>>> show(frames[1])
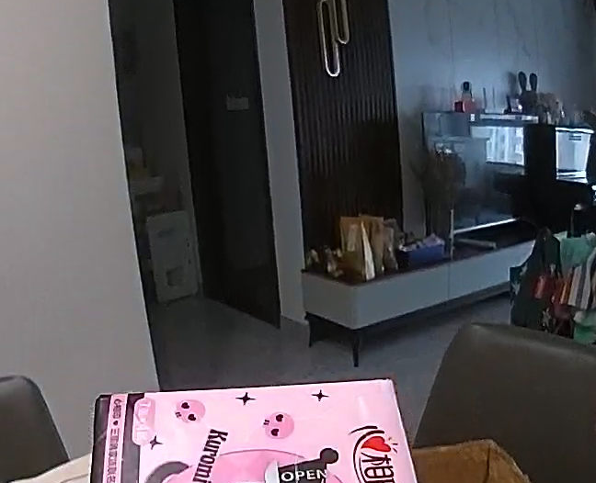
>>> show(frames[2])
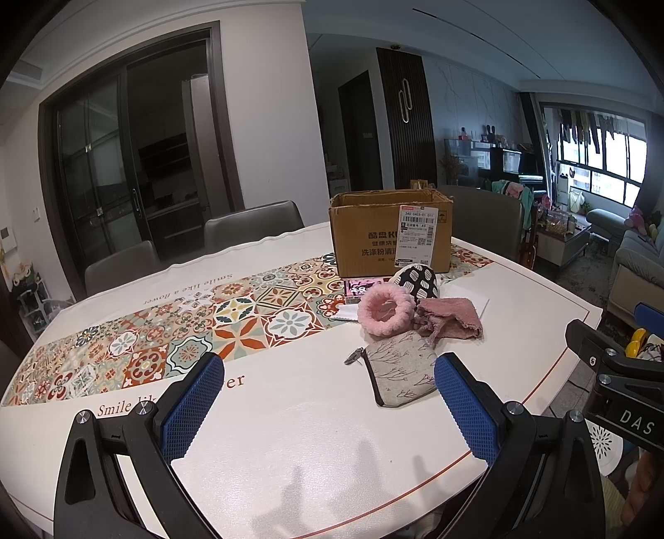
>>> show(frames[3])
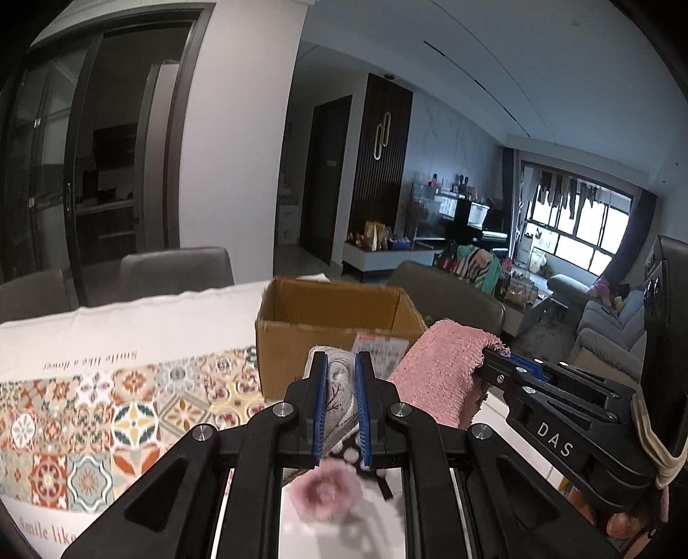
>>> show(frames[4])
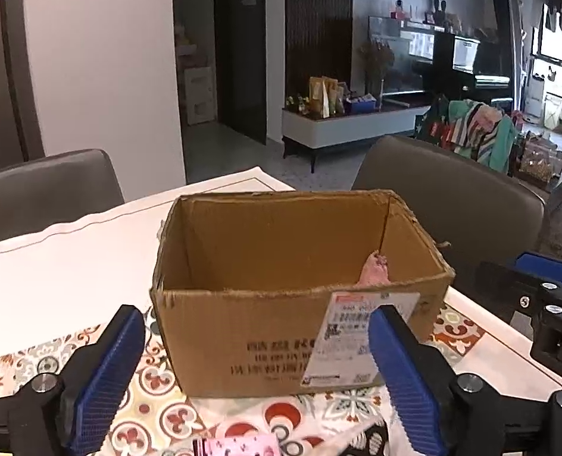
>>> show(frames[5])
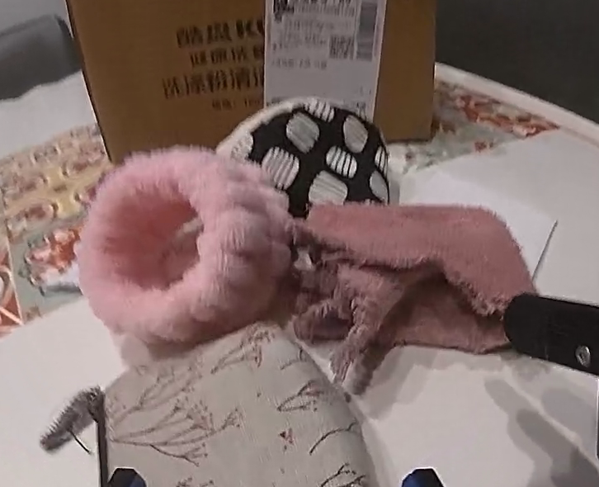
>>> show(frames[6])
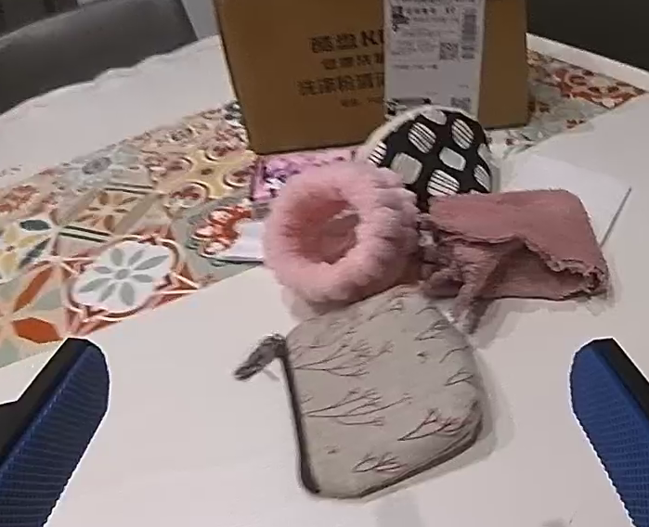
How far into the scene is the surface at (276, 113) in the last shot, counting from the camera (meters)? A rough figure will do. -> 0.4
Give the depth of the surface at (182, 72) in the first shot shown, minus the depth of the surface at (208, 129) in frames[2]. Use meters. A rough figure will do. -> 2.1
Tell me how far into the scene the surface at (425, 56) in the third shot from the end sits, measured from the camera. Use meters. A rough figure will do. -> 3.2
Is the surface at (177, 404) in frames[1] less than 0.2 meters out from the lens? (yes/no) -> yes
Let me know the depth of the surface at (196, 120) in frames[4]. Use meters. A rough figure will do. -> 3.6
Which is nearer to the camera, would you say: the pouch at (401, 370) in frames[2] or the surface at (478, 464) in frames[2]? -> surface at (478, 464) in frames[2]
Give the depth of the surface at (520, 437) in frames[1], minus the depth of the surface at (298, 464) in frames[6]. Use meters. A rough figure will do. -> 0.3
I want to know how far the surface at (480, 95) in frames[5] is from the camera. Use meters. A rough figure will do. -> 0.5
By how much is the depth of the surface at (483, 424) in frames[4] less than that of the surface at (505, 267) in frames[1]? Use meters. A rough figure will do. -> 3.0
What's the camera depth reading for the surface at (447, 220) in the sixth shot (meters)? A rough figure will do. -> 0.3
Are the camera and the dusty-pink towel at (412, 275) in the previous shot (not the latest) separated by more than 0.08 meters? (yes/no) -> yes
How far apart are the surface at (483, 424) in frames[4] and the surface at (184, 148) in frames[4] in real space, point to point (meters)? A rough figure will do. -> 3.2
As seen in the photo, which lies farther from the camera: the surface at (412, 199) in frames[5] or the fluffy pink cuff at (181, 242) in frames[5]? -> surface at (412, 199) in frames[5]
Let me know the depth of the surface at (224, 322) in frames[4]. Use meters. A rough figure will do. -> 0.3
